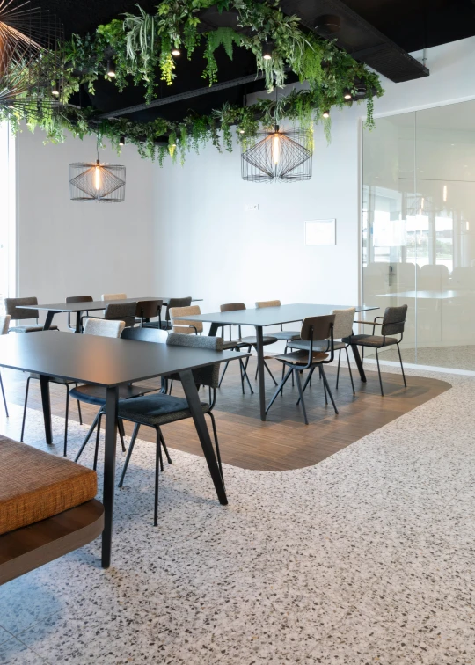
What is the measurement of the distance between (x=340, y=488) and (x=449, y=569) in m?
0.87

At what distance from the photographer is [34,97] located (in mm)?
3299

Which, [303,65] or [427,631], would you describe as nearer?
[427,631]

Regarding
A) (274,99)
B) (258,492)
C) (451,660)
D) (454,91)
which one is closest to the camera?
(451,660)

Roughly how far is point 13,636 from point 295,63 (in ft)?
16.2

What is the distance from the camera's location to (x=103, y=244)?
906 cm

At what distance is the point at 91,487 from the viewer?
190 centimetres

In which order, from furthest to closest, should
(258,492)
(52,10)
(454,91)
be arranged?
(454,91) > (52,10) > (258,492)

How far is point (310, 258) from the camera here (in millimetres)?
7668

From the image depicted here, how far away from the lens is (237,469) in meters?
3.36

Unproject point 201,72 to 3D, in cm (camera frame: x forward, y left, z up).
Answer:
(639, 41, 302)

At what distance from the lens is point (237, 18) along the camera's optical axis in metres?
4.44

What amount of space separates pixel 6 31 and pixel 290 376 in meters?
4.29

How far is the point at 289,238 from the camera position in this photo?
7.89 m

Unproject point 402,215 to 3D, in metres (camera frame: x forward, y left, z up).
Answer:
(6.91, -2.07, 1.46)

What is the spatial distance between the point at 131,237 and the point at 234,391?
15.9ft

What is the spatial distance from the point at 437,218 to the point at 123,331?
4.55 m

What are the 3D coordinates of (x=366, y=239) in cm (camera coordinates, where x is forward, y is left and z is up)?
(719, -168, 121)

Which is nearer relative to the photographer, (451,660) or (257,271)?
(451,660)

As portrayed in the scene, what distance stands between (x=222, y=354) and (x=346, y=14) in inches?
136

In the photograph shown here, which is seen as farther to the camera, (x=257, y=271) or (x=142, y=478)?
(x=257, y=271)

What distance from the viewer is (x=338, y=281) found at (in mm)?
7426

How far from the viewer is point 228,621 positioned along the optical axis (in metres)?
1.90
